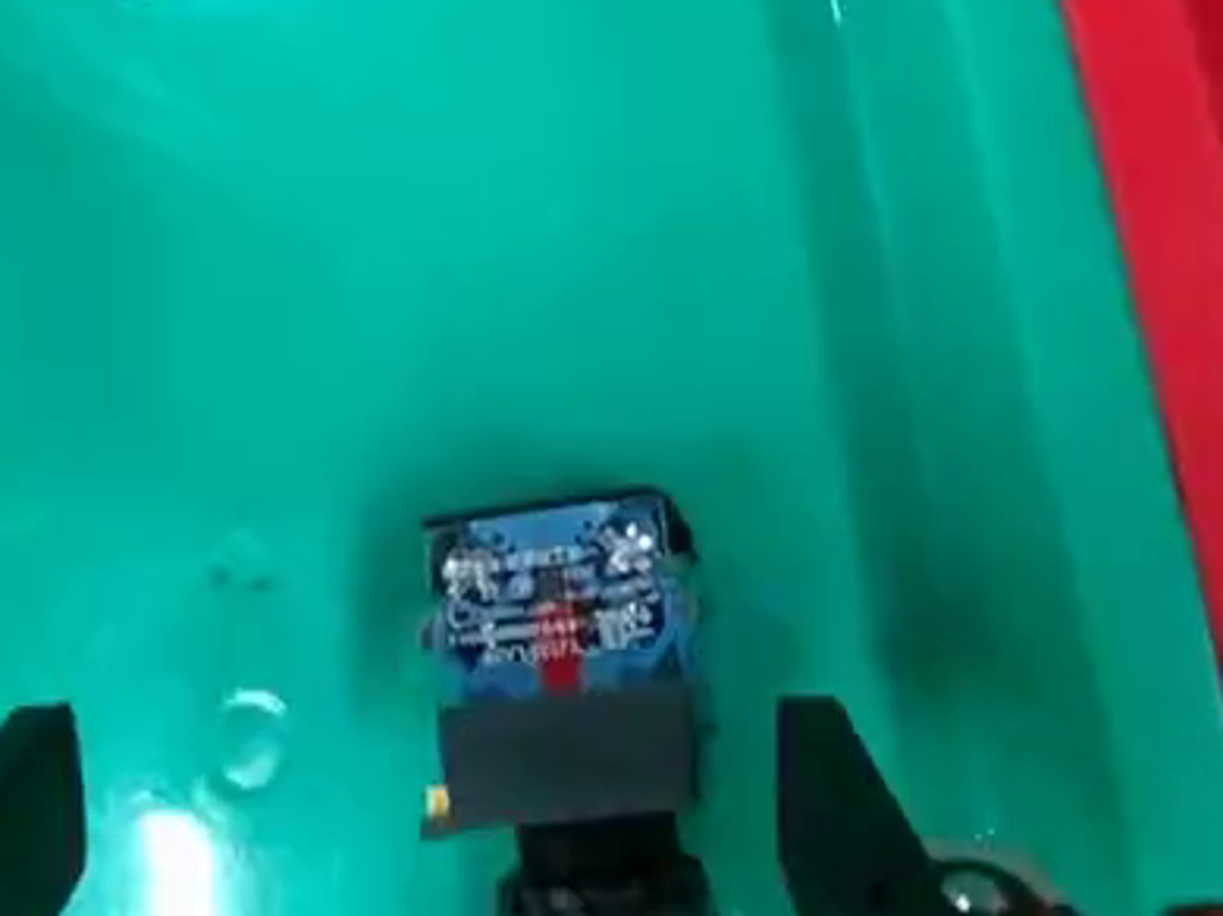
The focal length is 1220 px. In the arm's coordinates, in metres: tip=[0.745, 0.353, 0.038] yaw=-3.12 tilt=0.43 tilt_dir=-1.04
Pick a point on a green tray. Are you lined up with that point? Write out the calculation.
Green tray: at (233, 64)
Where the gripper would land: (439, 713)
Error right in the picture ≈ -0.046 m
Error up in the picture ≈ 0.107 m
Picture right, in the arm's axes = (cos(yaw), sin(yaw)) = (cos(-3.12), sin(-3.12)) = (-1.000, -0.022)
Picture up, in the arm's axes = (-sin(yaw), cos(yaw)) = (0.022, -1.000)
Move = error right * picture right + error up * picture up = -0.046 * (-1.000, -0.022) + 0.107 * (0.022, -1.000) = (0.048, -0.106) m
New position = tip + move = (0.745, 0.353) + (0.048, -0.106) = (0.793, 0.247) m
Length of the move = sqrt(0.048^2 + (-0.106)^2) = 0.116 m
Lined up (within 0.02 m)? 0.116 >= 0.02, so no
